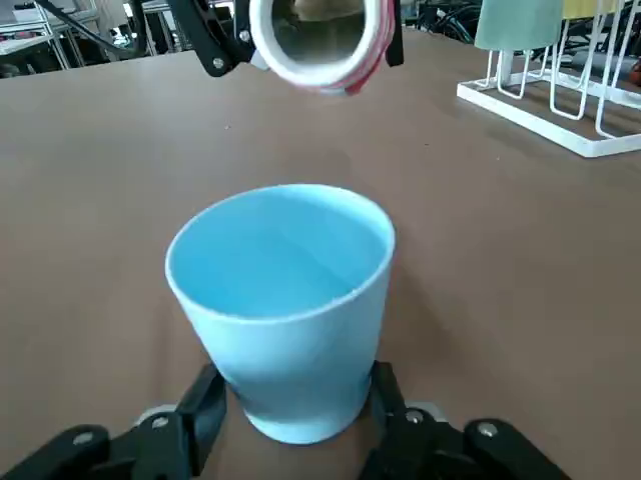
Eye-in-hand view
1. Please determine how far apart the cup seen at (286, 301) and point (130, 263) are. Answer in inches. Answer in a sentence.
The straight-line distance between the cup seen at (286, 301) and point (130, 263) is 5.9 inches.
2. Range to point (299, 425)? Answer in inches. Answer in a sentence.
Point (299, 425) lies at roughly 5.7 inches from the camera.
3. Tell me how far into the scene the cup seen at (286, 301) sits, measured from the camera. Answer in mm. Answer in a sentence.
In camera coordinates, the cup seen at (286, 301) has a depth of 180 millimetres.
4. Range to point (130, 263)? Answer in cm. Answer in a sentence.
Point (130, 263) sits 27.3 centimetres from the camera.
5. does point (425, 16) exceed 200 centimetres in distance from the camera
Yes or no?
no
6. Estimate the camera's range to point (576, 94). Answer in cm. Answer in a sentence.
The camera is separated from point (576, 94) by 43.3 centimetres.
